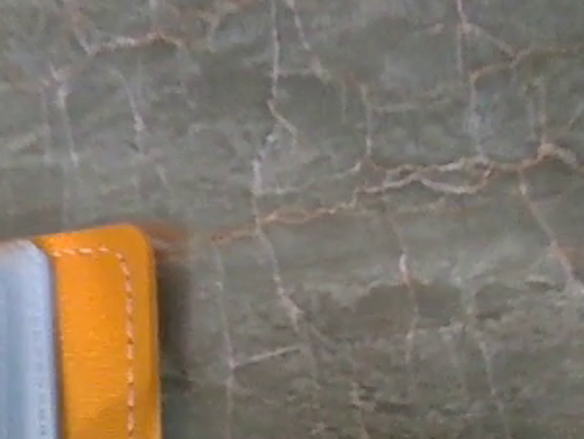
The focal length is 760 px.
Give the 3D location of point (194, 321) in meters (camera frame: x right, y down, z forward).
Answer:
(-0.013, 0.014, 0.104)

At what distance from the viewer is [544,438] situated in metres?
0.093

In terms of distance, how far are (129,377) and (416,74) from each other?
5.6cm

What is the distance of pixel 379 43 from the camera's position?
11.1 cm

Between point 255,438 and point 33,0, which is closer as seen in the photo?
point 255,438

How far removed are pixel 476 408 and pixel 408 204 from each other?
28 mm

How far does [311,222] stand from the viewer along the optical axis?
0.105m

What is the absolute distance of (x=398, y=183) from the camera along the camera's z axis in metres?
0.105

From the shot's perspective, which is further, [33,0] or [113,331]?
[33,0]

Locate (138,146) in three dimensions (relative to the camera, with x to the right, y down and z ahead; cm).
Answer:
(-2.3, -1.1, 11.2)

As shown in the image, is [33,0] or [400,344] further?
[33,0]

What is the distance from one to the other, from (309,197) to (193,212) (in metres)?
0.017

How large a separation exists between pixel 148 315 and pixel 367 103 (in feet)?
0.137

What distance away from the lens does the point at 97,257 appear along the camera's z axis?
0.100 m

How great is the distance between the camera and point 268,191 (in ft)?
0.352

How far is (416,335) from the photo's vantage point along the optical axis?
3.90 inches

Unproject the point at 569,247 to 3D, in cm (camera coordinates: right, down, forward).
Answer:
(3.4, 0.4, 9.9)

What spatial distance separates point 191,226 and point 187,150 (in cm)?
1.1

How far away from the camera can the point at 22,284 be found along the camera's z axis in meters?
0.098

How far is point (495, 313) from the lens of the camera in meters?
0.098
